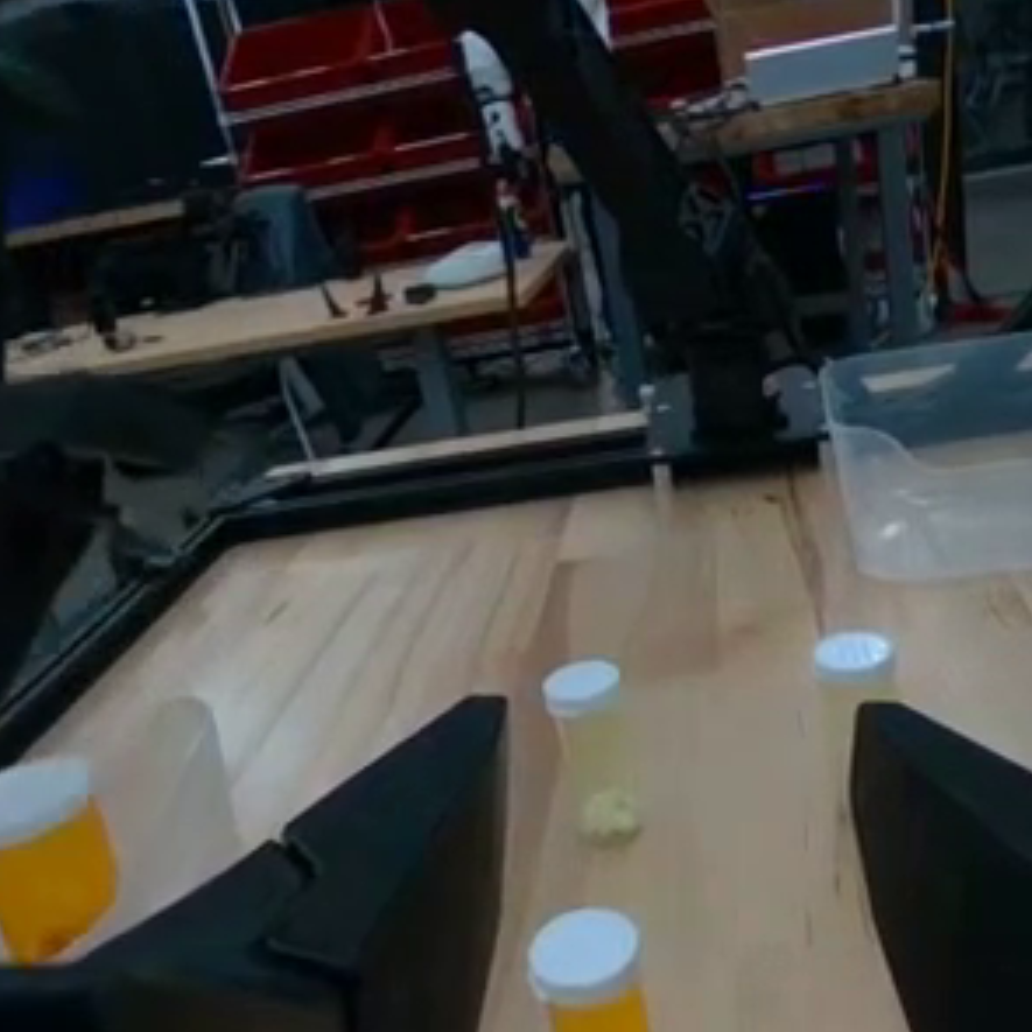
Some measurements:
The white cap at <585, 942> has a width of 1.0 inches.
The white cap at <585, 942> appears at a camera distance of 10.5 inches.
